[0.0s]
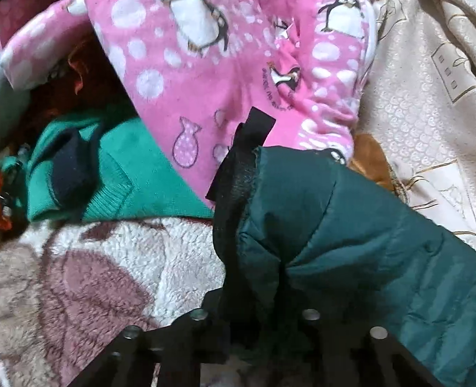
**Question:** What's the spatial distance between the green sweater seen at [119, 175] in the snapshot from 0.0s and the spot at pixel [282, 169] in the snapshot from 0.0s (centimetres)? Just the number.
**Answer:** 9.6

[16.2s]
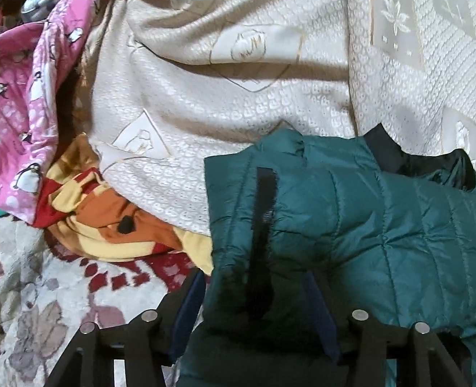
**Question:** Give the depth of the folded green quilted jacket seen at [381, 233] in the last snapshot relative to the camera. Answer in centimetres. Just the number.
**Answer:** 14.2

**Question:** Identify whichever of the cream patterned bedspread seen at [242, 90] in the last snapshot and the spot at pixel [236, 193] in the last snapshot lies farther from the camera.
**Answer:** cream patterned bedspread seen at [242, 90] in the last snapshot

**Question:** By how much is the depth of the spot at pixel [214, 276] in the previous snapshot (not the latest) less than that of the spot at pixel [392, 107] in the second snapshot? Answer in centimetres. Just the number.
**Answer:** 7.8

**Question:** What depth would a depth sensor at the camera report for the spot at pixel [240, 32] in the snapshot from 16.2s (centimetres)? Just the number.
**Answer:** 24.0

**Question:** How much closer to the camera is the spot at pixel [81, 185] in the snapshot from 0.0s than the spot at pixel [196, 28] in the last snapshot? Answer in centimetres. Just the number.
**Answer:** 13.7

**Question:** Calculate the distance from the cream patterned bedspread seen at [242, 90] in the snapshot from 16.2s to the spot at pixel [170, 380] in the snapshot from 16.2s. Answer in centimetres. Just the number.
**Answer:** 32.0

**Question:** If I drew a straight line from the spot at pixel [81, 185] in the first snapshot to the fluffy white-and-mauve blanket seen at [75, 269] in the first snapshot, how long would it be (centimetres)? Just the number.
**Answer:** 4.5

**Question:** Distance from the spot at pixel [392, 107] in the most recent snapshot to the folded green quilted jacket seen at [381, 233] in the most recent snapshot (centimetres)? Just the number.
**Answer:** 16.0

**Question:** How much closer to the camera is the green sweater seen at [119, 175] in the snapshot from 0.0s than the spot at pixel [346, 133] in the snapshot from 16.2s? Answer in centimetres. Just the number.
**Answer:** 13.0

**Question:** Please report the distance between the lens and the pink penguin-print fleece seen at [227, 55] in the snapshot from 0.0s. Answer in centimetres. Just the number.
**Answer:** 11.5

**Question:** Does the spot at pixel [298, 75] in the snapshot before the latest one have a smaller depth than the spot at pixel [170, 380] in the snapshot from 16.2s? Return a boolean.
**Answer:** false

